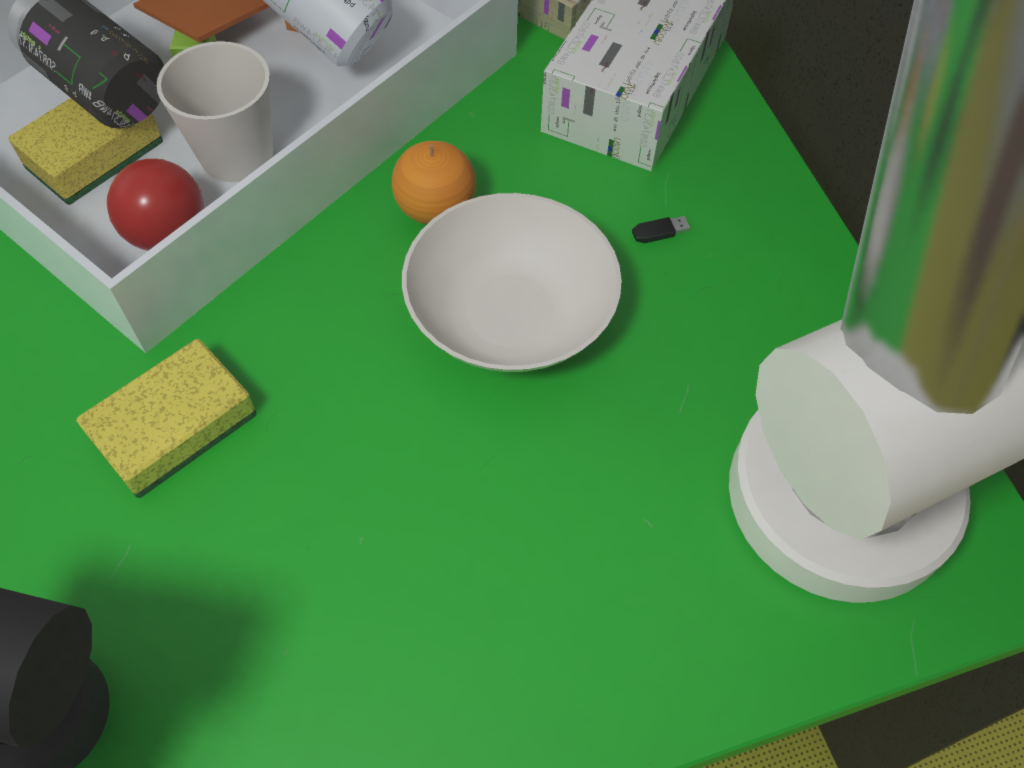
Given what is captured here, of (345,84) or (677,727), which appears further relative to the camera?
(345,84)

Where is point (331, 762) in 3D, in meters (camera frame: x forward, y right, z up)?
(0.554, -0.101, -0.211)

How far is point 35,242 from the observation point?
2.251ft

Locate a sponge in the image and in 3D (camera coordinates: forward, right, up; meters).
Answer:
[167,417], at (0.631, -0.219, -0.021)

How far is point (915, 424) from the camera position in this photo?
1.557 ft

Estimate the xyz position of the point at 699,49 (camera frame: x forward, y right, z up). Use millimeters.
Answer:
(770, 145, 259)

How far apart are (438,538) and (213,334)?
0.223m

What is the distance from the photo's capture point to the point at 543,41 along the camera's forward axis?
859 mm

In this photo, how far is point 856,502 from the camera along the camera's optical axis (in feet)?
1.665

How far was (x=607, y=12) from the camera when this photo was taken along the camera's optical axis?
2.571 feet

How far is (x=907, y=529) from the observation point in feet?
1.947

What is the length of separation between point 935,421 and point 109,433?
48.0 centimetres

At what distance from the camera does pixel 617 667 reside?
584 millimetres

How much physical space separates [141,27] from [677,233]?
1.625 ft

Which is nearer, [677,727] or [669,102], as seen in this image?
[677,727]

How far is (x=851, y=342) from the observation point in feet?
1.610

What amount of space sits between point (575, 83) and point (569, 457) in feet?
0.948

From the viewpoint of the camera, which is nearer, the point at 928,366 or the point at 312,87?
the point at 928,366

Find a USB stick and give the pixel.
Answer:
[660,229]
